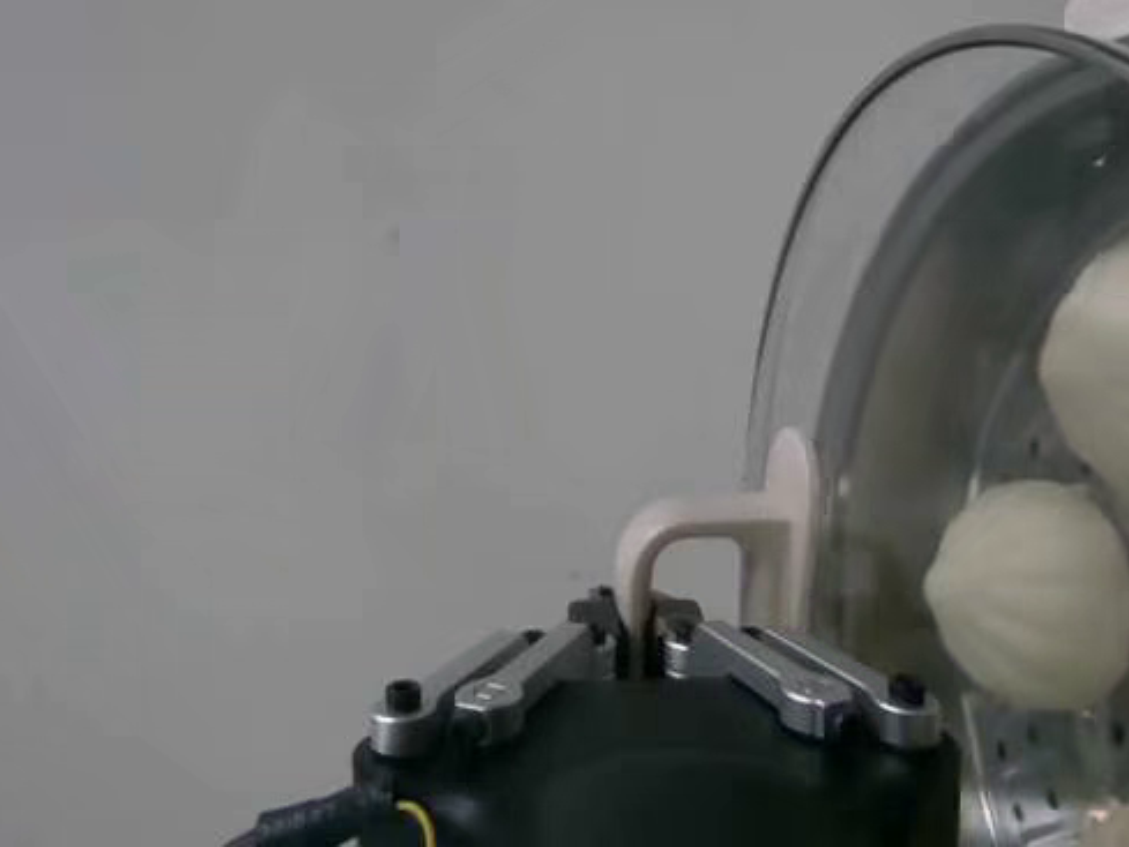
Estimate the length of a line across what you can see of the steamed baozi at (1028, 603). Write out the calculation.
Actual size ~ 7.5 cm
Edges: (1028, 481), (1028, 707)
Apparent size = 707 - 481 = 226 px
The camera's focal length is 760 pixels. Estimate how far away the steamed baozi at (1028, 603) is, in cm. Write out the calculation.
Distance from the camera = focal length * actual size / apparent size = 760 * 7.5 / 226 = 25.2 cm
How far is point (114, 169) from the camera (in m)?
0.515
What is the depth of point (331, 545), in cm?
53.9
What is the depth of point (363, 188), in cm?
51.1
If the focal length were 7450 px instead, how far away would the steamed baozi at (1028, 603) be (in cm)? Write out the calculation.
Distance from the camera = focal length * actual size / apparent size = 7450 * 7.5 / 226 = 247.2 cm
